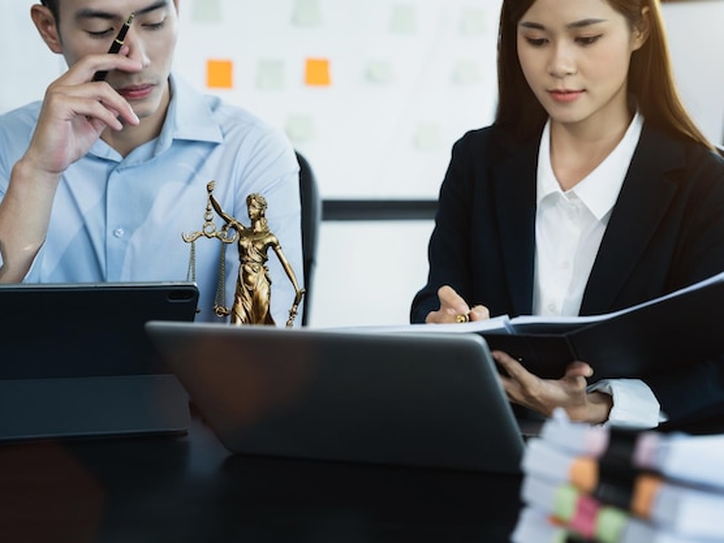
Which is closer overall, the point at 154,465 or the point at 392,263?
the point at 154,465

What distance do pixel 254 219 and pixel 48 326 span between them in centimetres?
31

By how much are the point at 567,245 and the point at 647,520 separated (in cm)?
128

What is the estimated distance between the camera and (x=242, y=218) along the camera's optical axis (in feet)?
6.08

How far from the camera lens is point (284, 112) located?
377 cm

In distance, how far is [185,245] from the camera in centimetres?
185

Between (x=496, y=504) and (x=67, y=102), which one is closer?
(x=496, y=504)

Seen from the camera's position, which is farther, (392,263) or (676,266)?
(392,263)

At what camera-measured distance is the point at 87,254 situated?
185 centimetres

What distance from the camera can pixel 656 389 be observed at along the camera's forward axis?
129 cm

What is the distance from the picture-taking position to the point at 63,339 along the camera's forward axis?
3.47ft

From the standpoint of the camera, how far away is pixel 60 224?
1.84m

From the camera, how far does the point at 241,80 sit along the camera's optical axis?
12.2 ft

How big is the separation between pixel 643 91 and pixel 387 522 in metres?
1.10

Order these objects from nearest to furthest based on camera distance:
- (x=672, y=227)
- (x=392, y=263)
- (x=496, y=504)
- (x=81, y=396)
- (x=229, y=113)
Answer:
(x=496, y=504)
(x=81, y=396)
(x=672, y=227)
(x=229, y=113)
(x=392, y=263)

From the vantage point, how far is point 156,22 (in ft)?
5.88

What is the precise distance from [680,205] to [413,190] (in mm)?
2324

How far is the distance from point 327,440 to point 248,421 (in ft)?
0.27

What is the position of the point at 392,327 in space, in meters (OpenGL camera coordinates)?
(0.03, -0.06, -1.03)

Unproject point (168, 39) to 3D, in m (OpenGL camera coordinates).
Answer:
(-0.35, 0.41, -1.80)

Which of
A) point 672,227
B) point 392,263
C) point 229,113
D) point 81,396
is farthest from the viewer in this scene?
point 392,263

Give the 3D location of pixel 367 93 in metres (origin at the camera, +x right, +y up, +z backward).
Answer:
(0.02, 0.67, -3.81)

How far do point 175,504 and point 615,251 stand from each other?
970 mm
